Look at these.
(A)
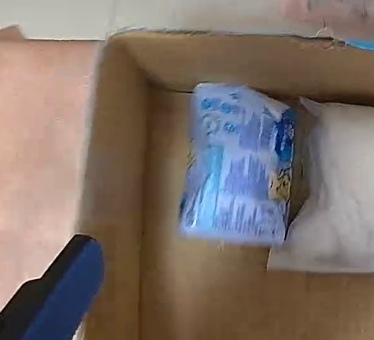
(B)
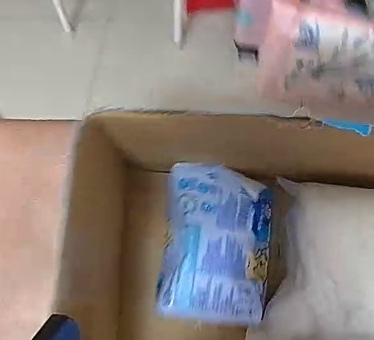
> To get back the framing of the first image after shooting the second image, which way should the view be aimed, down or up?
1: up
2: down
2
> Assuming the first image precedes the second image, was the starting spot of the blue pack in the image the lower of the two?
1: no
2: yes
1
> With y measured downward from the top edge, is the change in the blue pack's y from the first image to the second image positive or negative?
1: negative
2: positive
2
